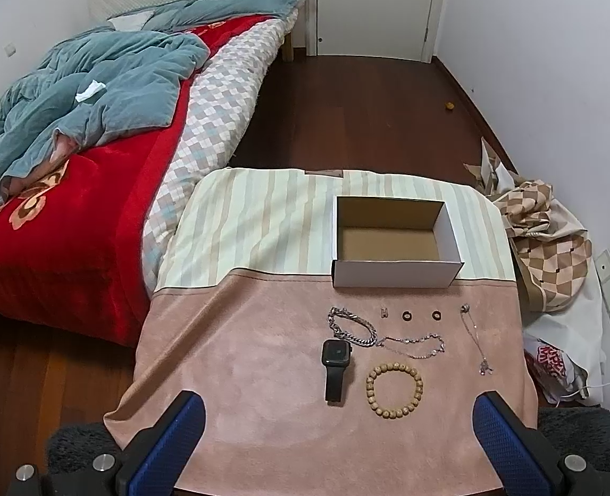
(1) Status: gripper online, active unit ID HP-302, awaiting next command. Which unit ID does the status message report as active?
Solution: HP-302
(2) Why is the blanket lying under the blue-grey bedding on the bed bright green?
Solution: The blanket under the blue-grey bedding is red, not green.
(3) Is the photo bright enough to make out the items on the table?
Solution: Yes, it is bright enough
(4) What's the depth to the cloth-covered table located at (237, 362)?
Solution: Approx. 16.4 inches
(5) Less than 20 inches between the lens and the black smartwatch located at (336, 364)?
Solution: Yep
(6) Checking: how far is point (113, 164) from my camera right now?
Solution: Approx. 24.7 inches
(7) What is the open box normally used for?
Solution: Holding or storing items
